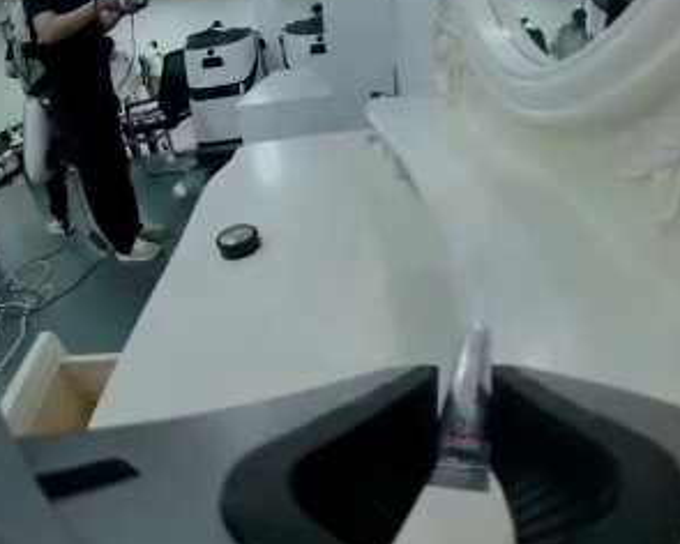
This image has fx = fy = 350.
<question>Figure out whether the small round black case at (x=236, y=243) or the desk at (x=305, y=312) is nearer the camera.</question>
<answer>The desk</answer>
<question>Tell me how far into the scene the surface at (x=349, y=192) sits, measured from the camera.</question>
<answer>About 508 mm</answer>
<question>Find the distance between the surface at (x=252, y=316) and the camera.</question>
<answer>About 336 mm</answer>
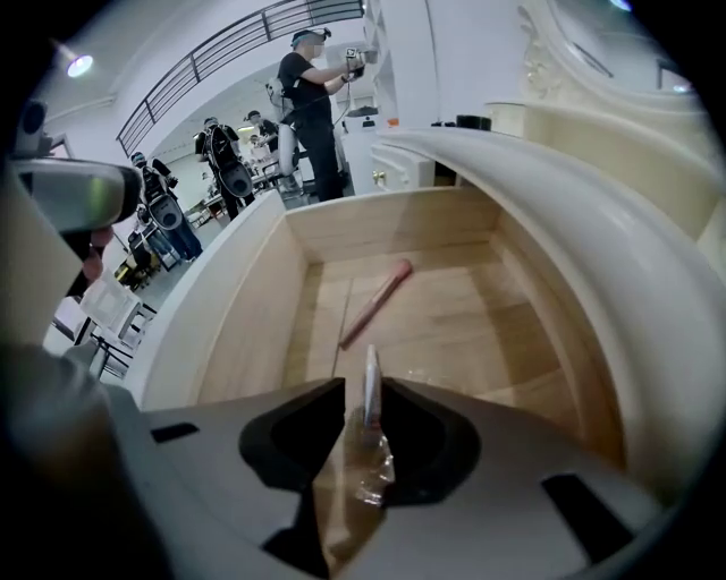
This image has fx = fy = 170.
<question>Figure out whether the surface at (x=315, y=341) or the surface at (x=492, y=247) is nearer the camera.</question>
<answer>The surface at (x=315, y=341)</answer>
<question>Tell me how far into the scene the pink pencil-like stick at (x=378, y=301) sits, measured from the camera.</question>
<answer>About 166 mm</answer>
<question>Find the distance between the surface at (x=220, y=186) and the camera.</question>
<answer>About 1581 mm</answer>
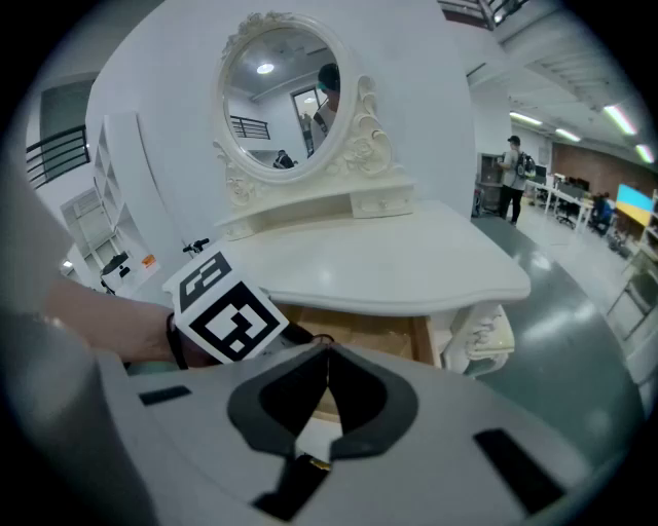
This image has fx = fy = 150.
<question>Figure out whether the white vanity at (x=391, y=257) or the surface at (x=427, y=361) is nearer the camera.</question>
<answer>The surface at (x=427, y=361)</answer>
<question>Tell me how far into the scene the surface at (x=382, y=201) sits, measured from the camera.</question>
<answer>About 377 mm</answer>
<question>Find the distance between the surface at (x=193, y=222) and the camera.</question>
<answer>About 781 mm</answer>
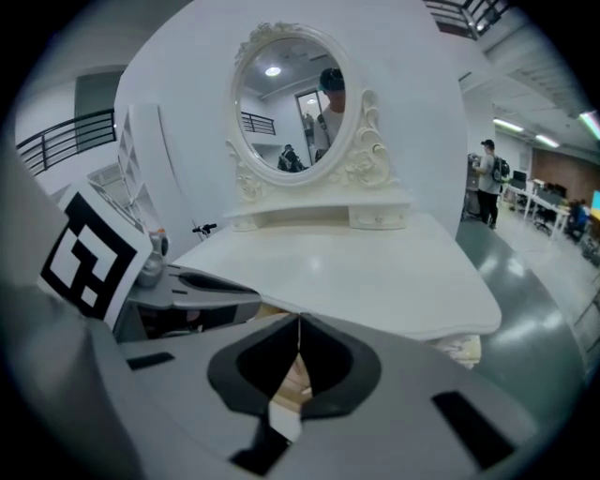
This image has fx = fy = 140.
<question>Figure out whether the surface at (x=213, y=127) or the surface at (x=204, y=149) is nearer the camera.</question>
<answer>The surface at (x=213, y=127)</answer>
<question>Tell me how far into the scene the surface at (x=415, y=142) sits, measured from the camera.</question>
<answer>About 332 mm</answer>
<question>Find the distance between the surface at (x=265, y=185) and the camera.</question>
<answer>About 588 mm</answer>
